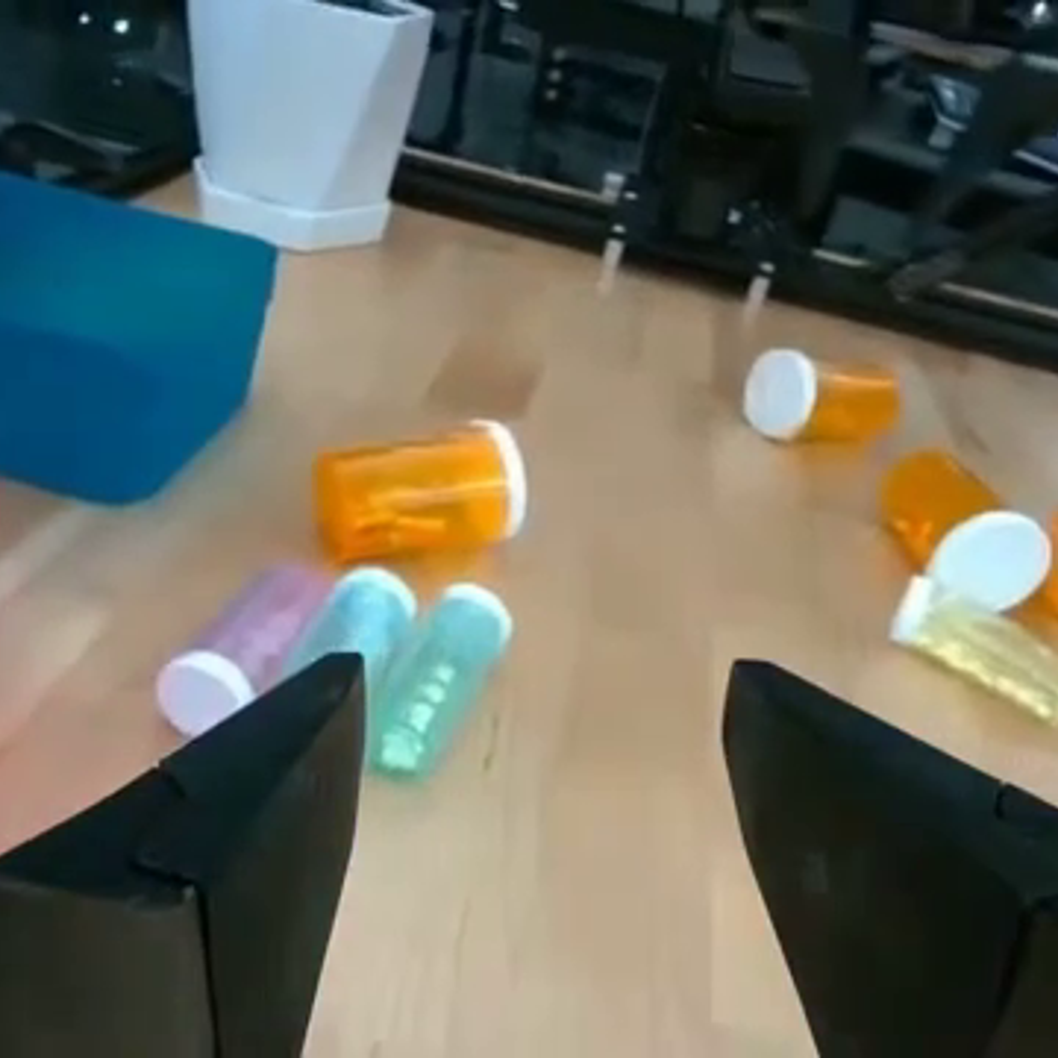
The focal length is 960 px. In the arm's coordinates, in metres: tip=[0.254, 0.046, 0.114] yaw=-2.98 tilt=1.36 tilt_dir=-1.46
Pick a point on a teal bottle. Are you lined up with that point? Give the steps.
Teal bottle: pixel (430, 674)
Spot straight below the gripper: below the image
Gap right in the image ≈ 0.004 m
Gap up in the image ≈ 0.135 m
Image right, in the arm's axes = (cos(yaw), sin(yaw)) = (cos(-2.98), sin(-2.98)) = (-0.987, -0.161)
Image up, in the arm's axes = (-sin(yaw), cos(yaw)) = (0.161, -0.987)
Move = gap right × image right + gap up × image up = 0.004 × (-0.987, -0.161) + 0.135 × (0.161, -0.987) = (0.018, -0.134) m
Target = tip + move = (0.254, 0.046) + (0.018, -0.134) = (0.272, -0.088) m
Length of the move = √(0.018² + (-0.134)²) = 0.135 m
Lined up (within 0.02 m)? 0.135 ≥ 0.02, so no
